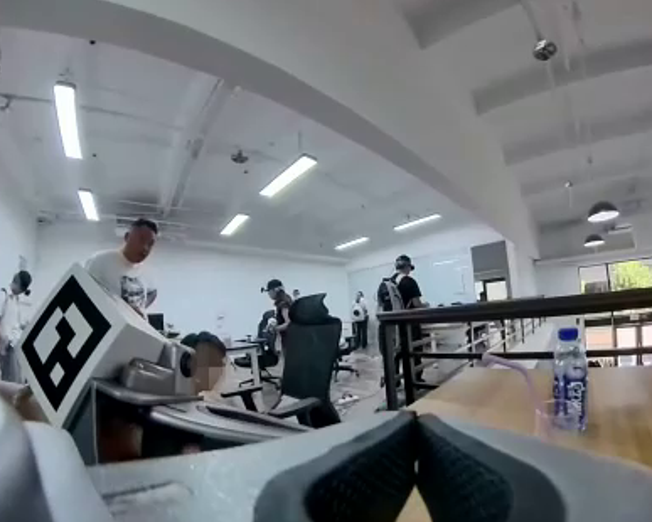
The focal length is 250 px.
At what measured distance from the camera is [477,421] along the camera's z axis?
44.1cm

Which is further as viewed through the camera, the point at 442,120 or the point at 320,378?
the point at 442,120

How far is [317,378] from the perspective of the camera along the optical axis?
136.3 centimetres

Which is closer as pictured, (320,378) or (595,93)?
(320,378)

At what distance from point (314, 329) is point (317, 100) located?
4.313 ft

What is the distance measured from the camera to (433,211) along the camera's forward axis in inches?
232.54

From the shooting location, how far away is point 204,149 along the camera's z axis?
3.999 m

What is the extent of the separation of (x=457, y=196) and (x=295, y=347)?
222.4 centimetres

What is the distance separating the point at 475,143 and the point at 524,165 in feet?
6.212

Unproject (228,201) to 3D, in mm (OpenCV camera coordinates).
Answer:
(-2143, -1291, 5748)

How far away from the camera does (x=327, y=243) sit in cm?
676.2

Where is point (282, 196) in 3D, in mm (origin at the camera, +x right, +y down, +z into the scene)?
(-951, -1367, 5627)

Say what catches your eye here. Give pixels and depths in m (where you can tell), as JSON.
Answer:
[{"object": "bottle", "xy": [573, 374], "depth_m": 0.285}, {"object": "cup", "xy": [550, 415]}, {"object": "straw", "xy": [524, 372]}]

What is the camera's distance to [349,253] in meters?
6.916

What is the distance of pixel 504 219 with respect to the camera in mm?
3245

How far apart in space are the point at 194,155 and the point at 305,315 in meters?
3.673

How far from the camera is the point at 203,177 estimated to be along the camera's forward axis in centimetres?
480.5
